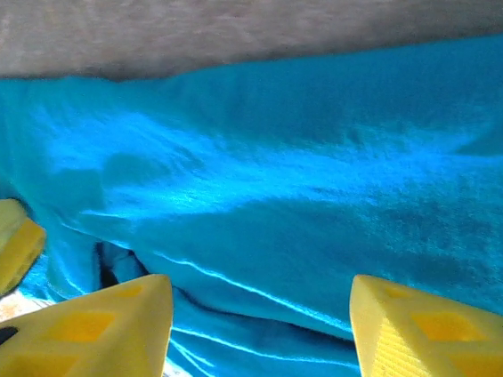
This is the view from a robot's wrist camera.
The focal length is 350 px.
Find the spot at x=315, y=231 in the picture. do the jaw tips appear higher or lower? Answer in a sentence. In the picture, the jaw tips appear lower than the spot at x=315, y=231.
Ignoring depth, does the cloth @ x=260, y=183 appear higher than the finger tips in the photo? Yes.
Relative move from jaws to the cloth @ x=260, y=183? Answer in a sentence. You'd move 0.1cm to the left, 1.2cm up and 3.7cm forward.
